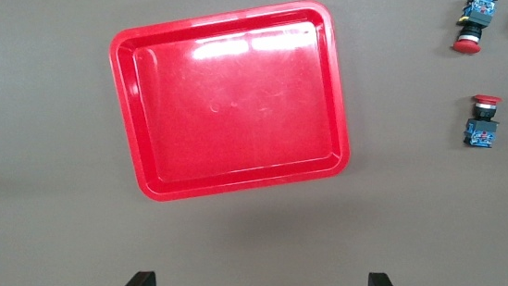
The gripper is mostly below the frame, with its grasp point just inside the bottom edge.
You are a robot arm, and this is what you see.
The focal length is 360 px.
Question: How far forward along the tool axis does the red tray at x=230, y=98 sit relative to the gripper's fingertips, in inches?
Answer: 15.8 in

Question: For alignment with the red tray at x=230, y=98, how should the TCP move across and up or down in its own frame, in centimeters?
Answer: 7.6 cm left / 9.9 cm up

